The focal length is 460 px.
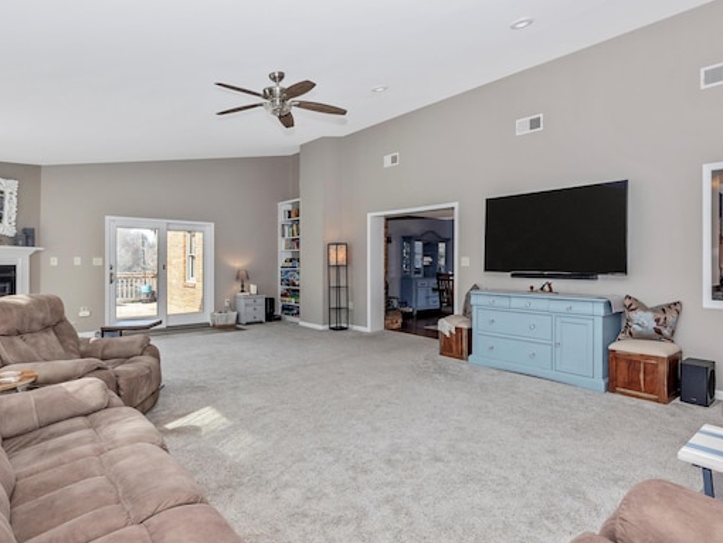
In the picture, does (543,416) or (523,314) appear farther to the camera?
(523,314)

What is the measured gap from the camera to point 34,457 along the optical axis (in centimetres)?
197

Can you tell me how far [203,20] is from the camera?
11.8 feet

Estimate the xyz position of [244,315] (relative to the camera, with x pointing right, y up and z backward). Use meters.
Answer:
(-2.27, -0.85, -9.05)

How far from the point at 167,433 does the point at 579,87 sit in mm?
5244

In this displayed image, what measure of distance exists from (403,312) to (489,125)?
4.90 meters

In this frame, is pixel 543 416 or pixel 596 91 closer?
pixel 543 416

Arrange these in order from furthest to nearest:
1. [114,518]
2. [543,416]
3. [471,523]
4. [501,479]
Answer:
[543,416] → [501,479] → [471,523] → [114,518]

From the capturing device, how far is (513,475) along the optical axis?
8.91 ft

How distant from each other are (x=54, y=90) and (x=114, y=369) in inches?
118

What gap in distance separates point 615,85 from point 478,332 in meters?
3.04

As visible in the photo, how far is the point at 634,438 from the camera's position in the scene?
3.26 m

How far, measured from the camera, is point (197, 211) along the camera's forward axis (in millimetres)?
8926

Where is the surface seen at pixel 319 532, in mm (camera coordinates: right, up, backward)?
(-193, -1212, -2167)

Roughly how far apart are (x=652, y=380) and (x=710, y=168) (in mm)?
1981

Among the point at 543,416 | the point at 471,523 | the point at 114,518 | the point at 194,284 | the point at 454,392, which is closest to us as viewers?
the point at 114,518

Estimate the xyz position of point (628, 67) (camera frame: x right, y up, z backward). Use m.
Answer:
(2.72, 2.08, -4.67)

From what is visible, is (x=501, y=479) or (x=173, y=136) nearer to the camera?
(x=501, y=479)

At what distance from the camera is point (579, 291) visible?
17.0 feet

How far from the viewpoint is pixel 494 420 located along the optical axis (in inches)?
144

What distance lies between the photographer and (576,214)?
4995mm

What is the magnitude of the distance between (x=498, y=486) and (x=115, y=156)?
25.0 feet

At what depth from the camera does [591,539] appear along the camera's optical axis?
133 centimetres
